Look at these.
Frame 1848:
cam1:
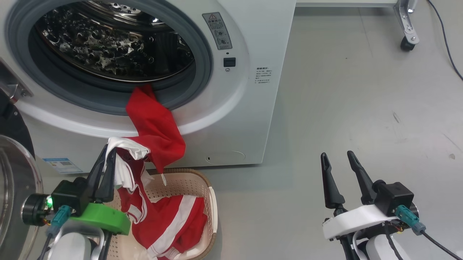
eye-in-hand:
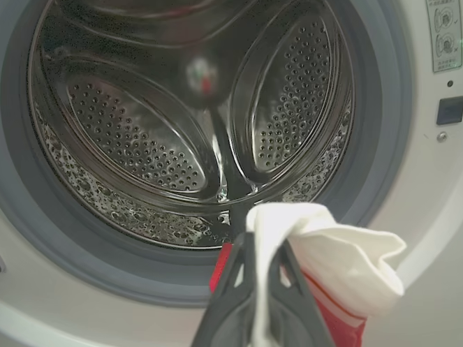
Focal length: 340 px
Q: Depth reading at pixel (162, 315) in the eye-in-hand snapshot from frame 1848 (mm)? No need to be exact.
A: 300 mm
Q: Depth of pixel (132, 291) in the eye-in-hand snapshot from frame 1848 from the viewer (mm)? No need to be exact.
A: 284 mm
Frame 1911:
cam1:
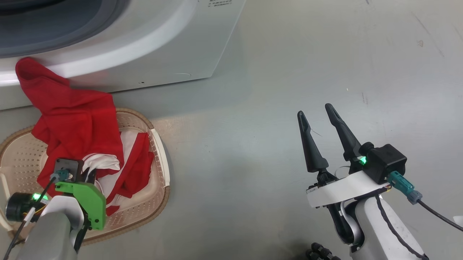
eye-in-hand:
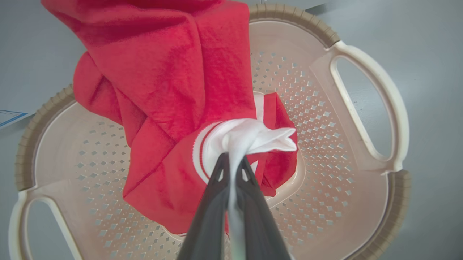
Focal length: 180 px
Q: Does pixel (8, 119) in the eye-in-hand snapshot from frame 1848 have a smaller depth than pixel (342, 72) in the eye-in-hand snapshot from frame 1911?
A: Yes
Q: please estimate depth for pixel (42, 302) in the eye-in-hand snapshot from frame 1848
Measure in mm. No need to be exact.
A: 279 mm
